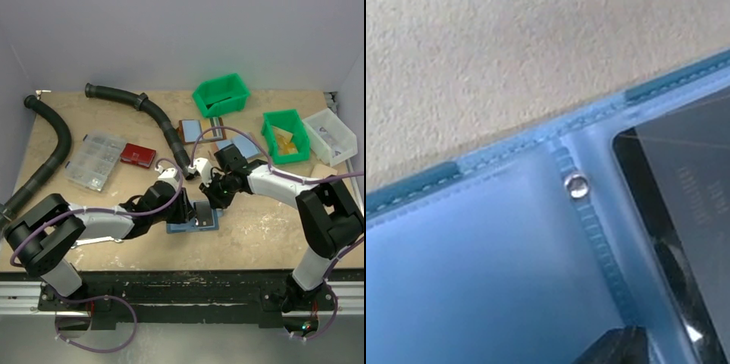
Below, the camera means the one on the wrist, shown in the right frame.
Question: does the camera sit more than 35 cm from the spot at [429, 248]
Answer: no

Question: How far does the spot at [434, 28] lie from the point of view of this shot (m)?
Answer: ~0.157 m

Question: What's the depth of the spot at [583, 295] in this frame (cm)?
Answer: ~16.0 cm

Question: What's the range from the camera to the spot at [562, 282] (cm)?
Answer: ~15.8 cm

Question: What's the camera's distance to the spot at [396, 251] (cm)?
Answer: ~14.4 cm

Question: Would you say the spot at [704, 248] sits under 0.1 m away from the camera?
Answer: no

